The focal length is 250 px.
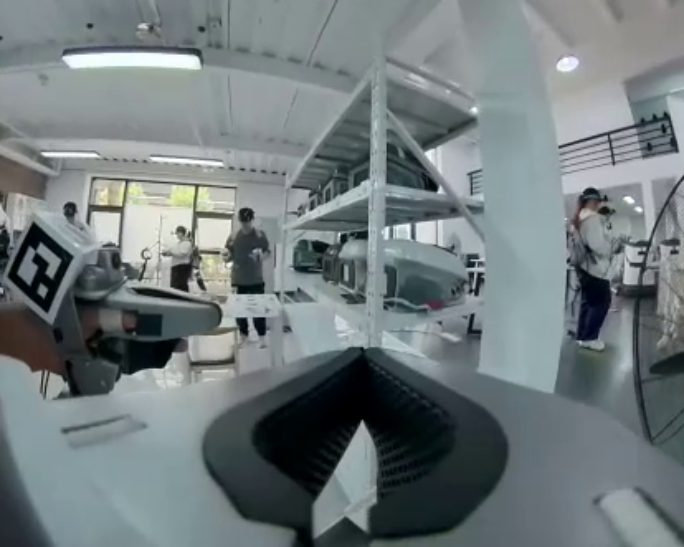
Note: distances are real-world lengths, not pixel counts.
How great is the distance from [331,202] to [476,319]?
7.730ft

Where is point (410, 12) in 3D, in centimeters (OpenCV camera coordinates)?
(40.6, -167.1, 104.0)

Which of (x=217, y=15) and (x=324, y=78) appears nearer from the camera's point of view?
(x=217, y=15)

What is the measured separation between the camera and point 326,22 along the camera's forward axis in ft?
4.124

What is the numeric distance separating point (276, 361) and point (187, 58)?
2.484 metres

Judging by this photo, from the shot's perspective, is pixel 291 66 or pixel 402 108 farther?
pixel 291 66

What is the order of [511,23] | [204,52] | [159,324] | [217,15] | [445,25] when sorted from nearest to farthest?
[159,324]
[511,23]
[445,25]
[217,15]
[204,52]

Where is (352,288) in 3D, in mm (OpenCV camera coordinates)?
(48, 69, 1156)

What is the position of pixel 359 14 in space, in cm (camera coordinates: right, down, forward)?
(6.9, -175.8, 115.6)

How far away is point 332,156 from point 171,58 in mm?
1393

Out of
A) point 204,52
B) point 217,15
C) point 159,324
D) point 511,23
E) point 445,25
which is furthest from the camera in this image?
point 204,52

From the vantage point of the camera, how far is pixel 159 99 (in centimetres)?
218.2

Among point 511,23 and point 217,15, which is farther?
point 217,15

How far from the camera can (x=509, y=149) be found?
2.188 feet

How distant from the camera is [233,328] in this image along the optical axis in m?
1.720

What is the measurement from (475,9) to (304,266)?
6.622 ft

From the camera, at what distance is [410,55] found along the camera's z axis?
1287 mm

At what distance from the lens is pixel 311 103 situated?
244.2 cm

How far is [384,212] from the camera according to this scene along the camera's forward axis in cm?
68.8

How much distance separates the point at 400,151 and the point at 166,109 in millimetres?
3289

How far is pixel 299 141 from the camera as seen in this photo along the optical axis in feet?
11.580

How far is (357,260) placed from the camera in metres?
1.121

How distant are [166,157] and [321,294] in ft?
12.715
